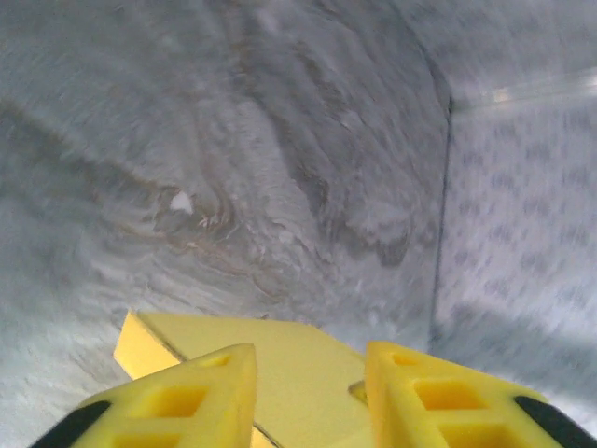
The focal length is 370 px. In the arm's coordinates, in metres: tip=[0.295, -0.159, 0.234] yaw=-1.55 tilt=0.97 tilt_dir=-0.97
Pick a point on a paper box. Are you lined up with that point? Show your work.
Paper box: at (215, 331)
Going straight down, the gripper lands at: (45, 285)
Gap right in the picture ≈ 0.080 m
Gap up in the picture ≈ -0.034 m
Picture right, in the arm's axes = (cos(yaw), sin(yaw)) = (cos(-1.55), sin(-1.55)) = (0.021, -1.000)
Picture up, in the arm's axes = (-sin(yaw), cos(yaw)) = (1.000, 0.021)
Move = gap right × picture right + gap up × picture up = 0.080 × (0.021, -1.000) + (-0.034) × (1.000, 0.021) = (-0.032, -0.081) m
Target = tip + move = (0.295, -0.159) + (-0.032, -0.081) = (0.263, -0.240) m
Length of the move = √((-0.032)² + (-0.081)²) = 0.087 m
Lined up (within 0.02 m)? 0.087 ≥ 0.02, so no
